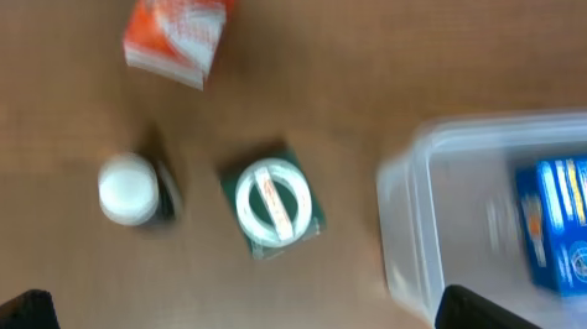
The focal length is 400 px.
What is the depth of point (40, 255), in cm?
31.7
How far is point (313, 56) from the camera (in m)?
0.345
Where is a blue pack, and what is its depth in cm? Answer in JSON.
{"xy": [573, 188], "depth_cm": 29.4}
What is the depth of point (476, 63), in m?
0.347
